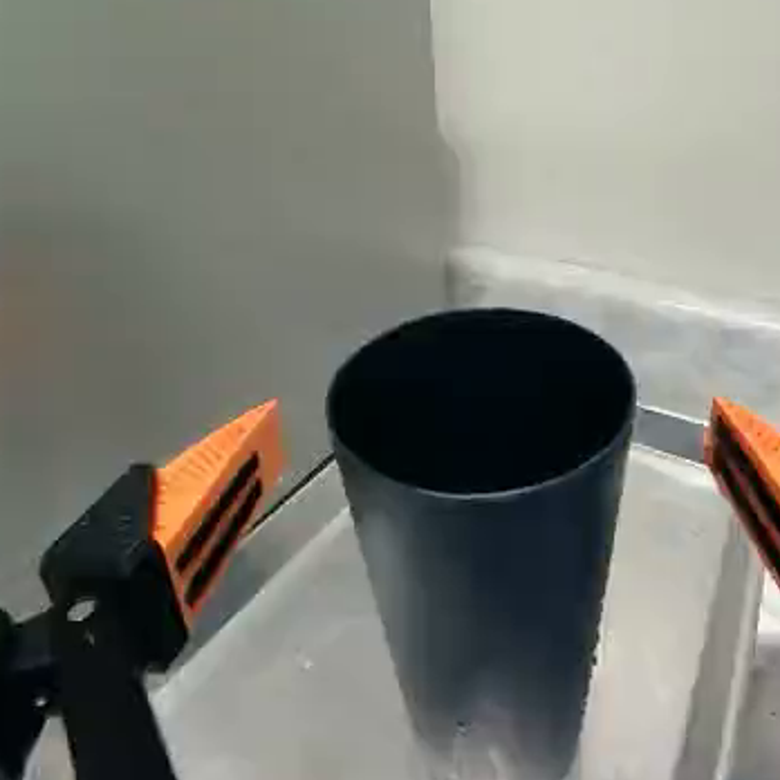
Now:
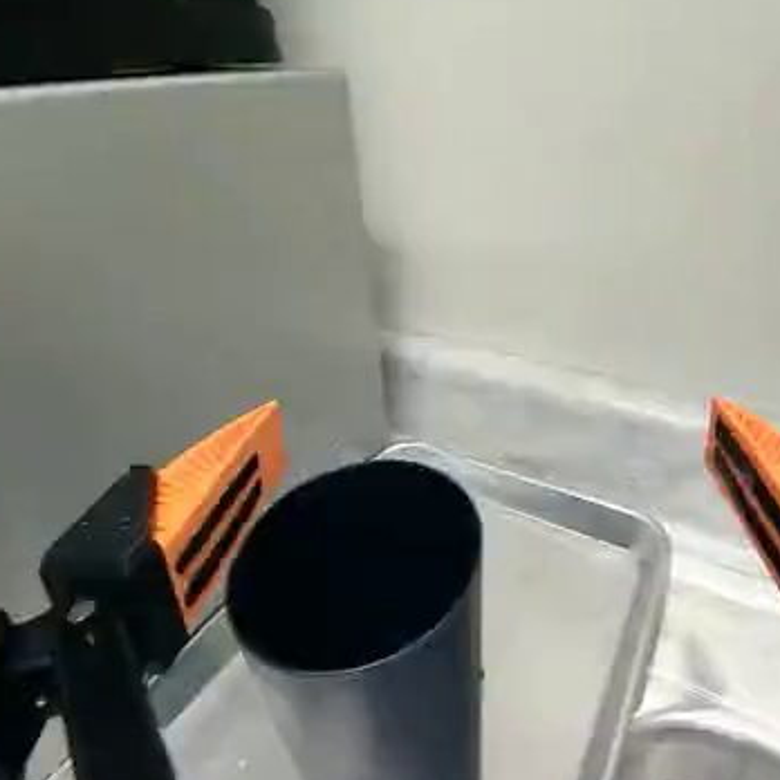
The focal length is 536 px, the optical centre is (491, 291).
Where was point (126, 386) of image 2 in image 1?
[184, 224]
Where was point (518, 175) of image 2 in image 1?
[609, 48]
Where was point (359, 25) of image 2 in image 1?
out of view
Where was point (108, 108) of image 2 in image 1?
out of view
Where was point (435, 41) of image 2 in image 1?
out of view
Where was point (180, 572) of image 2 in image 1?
on the gripper
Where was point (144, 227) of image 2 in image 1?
[207, 34]
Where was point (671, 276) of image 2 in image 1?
out of view
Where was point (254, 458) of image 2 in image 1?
on the gripper
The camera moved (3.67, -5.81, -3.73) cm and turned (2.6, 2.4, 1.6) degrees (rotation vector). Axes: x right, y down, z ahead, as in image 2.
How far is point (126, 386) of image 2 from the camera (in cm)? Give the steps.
Match in image 1: (184, 224)
Lens distortion: small
Corrected for the turn = (184, 224) rotated by (-2.6, -2.4, -1.6) degrees = (153, 256)
Parallax in y = 256 - 386 = -130 px
Pixels from centre = 256 - 291 = -35 px
Depth = (focal length · move down - pixels from centre · move ahead) / parallax = (536 · (-5.81) - (-35) · (-3.73)) / (-130) = (-3114.16 - 130.55) / (-130) = -3244.71 / (-130) = 25.0 cm
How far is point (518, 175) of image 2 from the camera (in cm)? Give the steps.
Match in image 1: (609, 48)
Lens distortion: small
Corrected for the turn = (609, 48) rotated by (-2.6, -2.4, -1.6) degrees = (577, 76)
Parallax in y = 76 - 175 = -99 px
Pixels from centre = 76 - 291 = -215 px
Depth = (focal length · move down - pixels from centre · move ahead) / parallax = (536 · (-5.81) - (-215) · (-3.73)) / (-99) = (-3114.16 - 801.95) / (-99) = -3916.11 / (-99) = 39.6 cm
